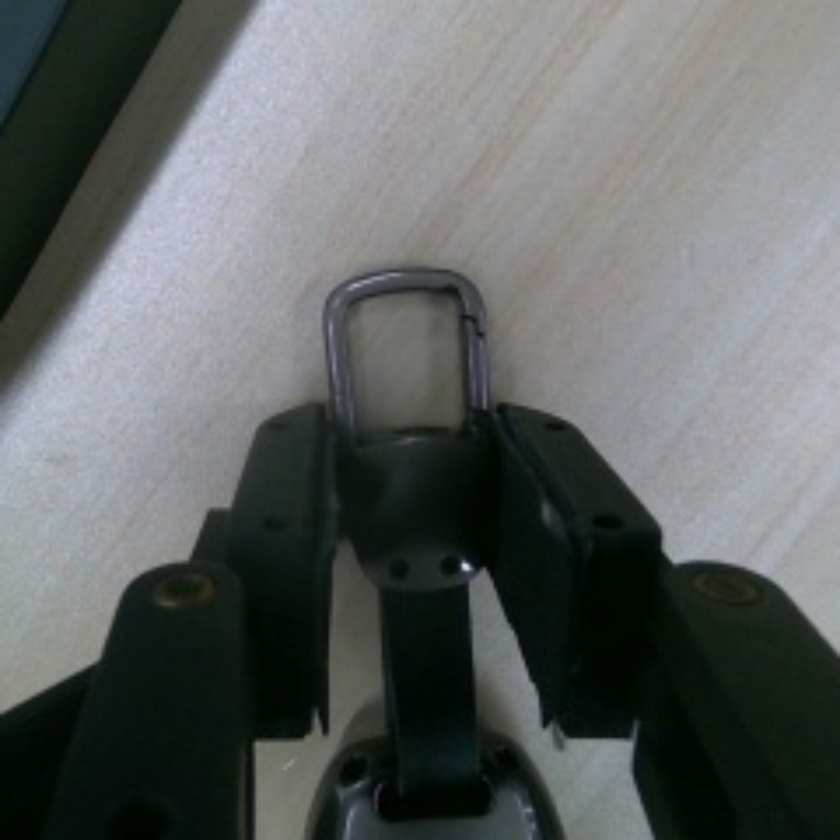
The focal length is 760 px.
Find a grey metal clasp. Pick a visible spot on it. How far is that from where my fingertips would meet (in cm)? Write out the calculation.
Where the fingertips would meet: pixel (404, 470), depth ≈ 11.4 cm
Grey metal clasp: pixel (407, 334), depth ≈ 10.5 cm
Forward = object depth - fingertip depth = 10.5 - 11.4 = -0.9 cm
Right of the fingertips ≈ 0.0 cm
Down from the fingertips ≈ -1.9 cm
Straight-line distance = √(forward² + right² + down²) = √((-0.9)² + 0.0² + (-1.9)²) = 2.1 cm
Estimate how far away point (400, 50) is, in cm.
9.7
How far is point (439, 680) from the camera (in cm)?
9.0
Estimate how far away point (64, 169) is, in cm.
9.2
